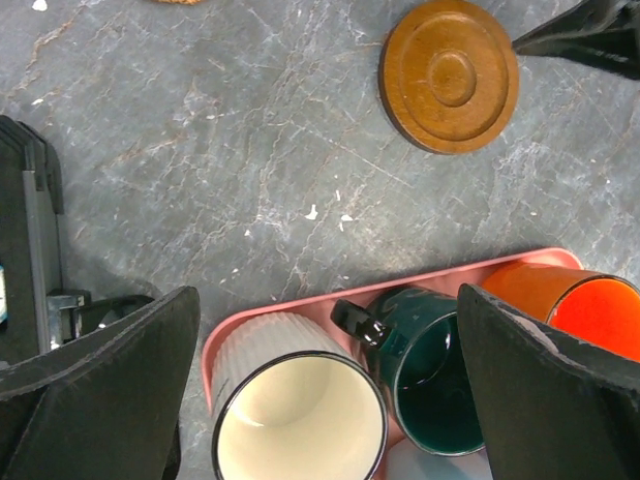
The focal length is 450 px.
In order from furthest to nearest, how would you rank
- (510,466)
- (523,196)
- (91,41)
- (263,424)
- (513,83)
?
(523,196)
(513,83)
(263,424)
(91,41)
(510,466)

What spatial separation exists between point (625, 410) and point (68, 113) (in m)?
0.30

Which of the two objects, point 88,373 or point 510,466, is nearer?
point 88,373

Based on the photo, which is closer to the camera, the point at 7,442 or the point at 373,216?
the point at 7,442

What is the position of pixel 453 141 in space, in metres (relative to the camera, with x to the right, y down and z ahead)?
(0.098, -0.072, 0.325)

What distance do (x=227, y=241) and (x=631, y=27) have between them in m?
0.25

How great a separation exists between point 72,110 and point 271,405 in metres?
0.22

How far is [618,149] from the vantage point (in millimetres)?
373

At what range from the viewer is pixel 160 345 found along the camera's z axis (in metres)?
0.12

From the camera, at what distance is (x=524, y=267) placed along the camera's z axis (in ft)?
1.06

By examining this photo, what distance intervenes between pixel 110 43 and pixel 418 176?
22.0cm

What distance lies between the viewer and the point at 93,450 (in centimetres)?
8.2

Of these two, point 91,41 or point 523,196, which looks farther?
point 523,196

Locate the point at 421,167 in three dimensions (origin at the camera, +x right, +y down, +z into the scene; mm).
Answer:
(75, -54, 329)

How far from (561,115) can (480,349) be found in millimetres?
307

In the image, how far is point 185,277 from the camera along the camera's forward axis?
29.5 cm

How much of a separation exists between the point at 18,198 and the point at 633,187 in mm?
452

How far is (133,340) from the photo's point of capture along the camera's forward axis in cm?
9.9

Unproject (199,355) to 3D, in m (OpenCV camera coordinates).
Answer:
(-0.080, 0.077, 0.299)

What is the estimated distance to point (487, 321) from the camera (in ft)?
0.39

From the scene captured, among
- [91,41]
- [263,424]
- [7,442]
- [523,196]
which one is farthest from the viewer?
[523,196]

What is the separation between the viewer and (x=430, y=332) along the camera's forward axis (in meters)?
0.33

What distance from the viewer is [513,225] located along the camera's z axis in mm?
353
